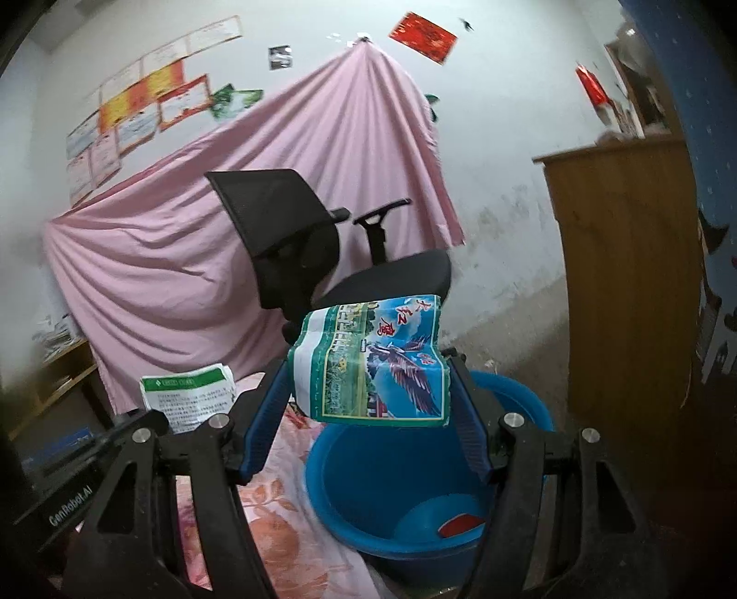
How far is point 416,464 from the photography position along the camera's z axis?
0.378 metres

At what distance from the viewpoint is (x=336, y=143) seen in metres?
1.033

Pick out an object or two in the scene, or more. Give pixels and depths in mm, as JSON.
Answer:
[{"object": "red scrap", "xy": [460, 525], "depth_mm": 316}, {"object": "eagle", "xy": [373, 363], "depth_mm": 105}]

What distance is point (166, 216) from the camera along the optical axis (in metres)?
0.910

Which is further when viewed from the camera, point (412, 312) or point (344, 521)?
point (344, 521)

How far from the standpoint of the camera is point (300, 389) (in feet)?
0.352

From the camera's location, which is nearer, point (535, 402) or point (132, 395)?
point (535, 402)

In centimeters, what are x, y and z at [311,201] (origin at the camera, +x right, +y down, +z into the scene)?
(-18.5, -32.6, 95.9)

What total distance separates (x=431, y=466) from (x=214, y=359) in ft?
3.166

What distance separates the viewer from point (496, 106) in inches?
46.26

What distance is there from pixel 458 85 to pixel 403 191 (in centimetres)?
73.2

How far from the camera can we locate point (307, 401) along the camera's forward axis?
106 mm

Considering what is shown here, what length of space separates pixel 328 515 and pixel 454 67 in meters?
1.743

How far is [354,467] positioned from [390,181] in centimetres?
105.3

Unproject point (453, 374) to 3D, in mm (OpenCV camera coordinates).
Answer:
(33, 30, 98)

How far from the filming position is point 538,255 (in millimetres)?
1379

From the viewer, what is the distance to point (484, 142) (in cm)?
119.6

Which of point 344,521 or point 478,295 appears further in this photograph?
point 478,295
